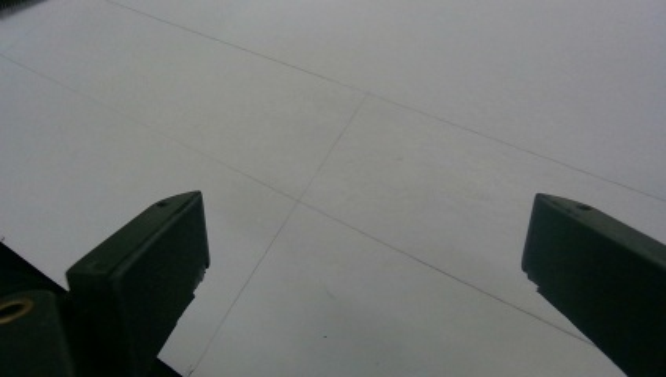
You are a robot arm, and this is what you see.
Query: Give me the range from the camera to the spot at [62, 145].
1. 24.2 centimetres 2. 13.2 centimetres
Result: 1
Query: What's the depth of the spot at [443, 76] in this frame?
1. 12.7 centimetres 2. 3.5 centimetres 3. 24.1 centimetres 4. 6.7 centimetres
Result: 3
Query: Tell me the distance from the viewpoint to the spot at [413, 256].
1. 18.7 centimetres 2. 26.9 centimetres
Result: 1
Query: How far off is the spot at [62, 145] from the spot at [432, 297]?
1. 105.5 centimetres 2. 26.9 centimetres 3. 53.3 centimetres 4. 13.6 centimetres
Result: 2
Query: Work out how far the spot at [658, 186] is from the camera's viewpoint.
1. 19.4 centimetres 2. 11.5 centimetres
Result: 1
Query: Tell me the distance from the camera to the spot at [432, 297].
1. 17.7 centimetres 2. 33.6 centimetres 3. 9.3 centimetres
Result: 1
